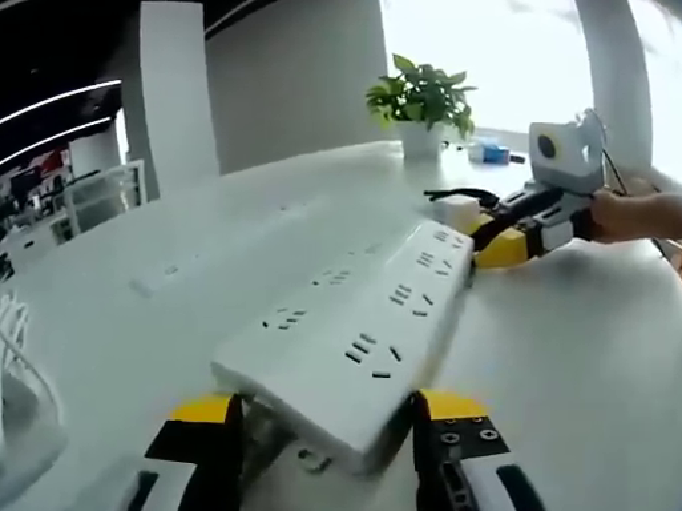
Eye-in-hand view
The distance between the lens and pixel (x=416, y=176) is 0.59 meters.
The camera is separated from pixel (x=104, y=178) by 1.00 meters.
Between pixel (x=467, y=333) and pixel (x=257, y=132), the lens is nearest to pixel (x=467, y=333).
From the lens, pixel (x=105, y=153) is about 3.43 meters away.
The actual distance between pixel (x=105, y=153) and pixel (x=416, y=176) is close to 5.39 meters.
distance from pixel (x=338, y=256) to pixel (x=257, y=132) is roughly 3.43 meters
